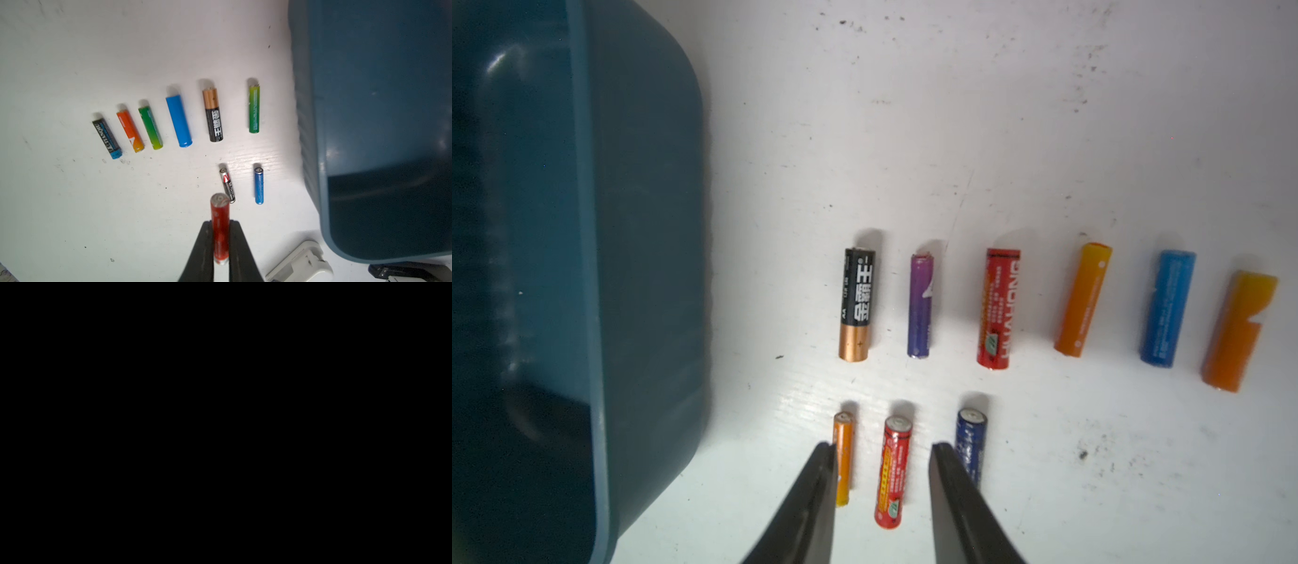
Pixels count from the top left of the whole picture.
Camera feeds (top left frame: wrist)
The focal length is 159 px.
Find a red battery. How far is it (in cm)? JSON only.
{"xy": [220, 212], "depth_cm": 7.8}
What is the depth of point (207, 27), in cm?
13.4
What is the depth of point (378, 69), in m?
0.139
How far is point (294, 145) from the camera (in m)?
0.170
